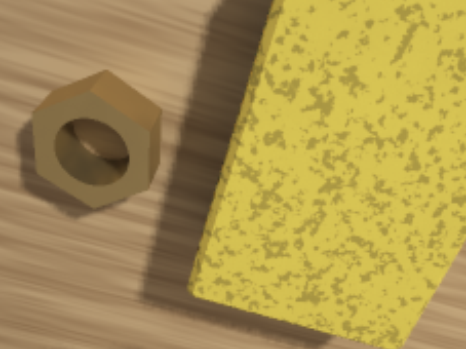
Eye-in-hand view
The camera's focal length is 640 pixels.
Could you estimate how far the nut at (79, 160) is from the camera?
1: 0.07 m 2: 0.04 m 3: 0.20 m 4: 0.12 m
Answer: 3
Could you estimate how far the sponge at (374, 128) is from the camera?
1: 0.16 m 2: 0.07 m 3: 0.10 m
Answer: 1
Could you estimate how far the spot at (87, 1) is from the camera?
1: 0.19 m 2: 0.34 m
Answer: 1
